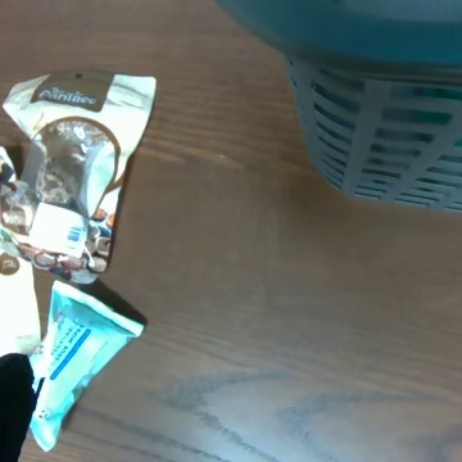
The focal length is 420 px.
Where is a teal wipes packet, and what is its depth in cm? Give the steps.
Pixel: (90, 333)
Endpoints: (31, 427), (101, 302)
Apparent size = √((101 - 31)² + (427 - 302)²) = 143 px
Actual size ≈ 11.7 cm
Depth = focal length × actual size / apparent size = 420 × 11.7 / 143 = 34.4 cm
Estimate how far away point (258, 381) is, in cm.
36.1
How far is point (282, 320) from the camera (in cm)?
36.8
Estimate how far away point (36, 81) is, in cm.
42.9
